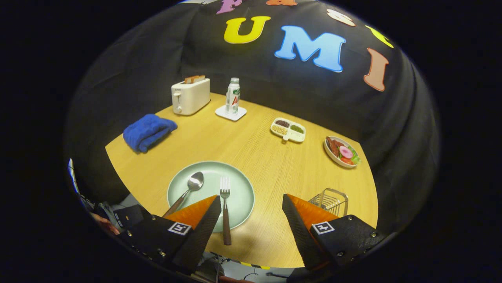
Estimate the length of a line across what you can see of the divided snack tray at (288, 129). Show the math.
Physical size ≈ 15.7 cm
Edges: (270, 125), (305, 136)
Apparent size = √((305 - 270)² + (136 - 125)²) = 37 px
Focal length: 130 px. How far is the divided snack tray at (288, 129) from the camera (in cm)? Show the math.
Distance = focal length × physical size / apparent size = 130 × 15.7 / 37 = 55.2 cm
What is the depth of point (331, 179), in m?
0.348
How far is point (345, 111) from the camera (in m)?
0.538
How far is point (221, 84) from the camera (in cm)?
77.2
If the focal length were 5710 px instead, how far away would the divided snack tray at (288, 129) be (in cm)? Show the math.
Distance = focal length × physical size / apparent size = 5710 × 15.7 / 37 = 2422.9 cm
